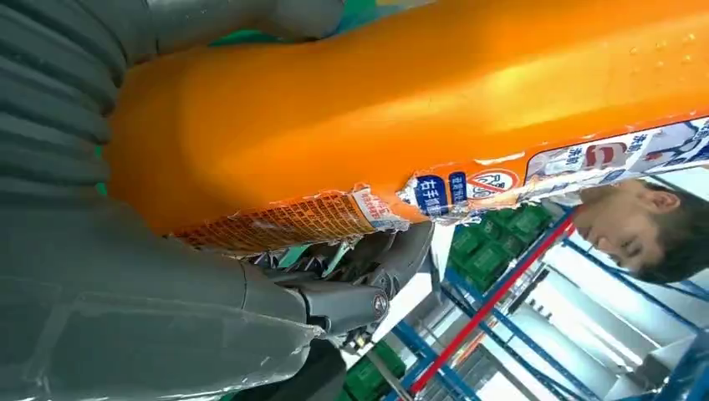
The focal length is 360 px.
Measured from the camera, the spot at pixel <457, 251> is 2.7 m away.
